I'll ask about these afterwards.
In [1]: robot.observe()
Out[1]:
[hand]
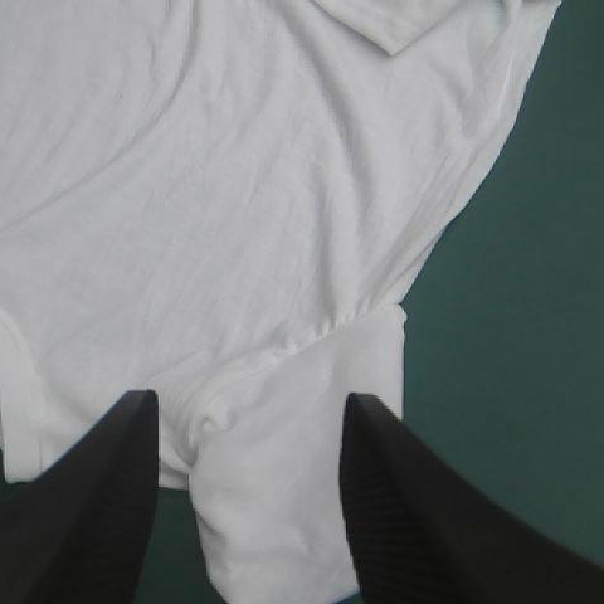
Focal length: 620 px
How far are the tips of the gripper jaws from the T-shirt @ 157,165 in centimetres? 28.8 cm
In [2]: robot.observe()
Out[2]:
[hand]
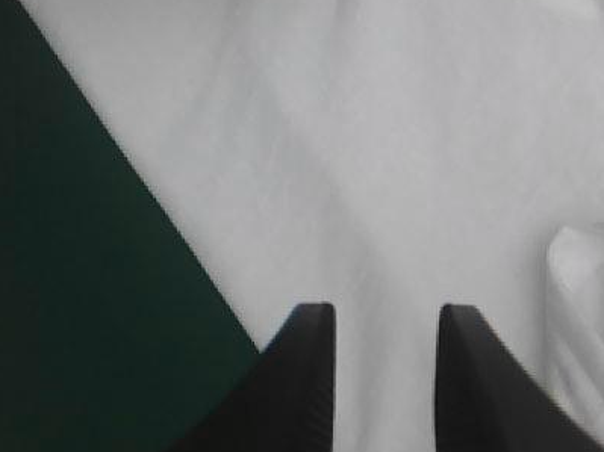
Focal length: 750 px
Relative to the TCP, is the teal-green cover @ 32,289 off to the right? no
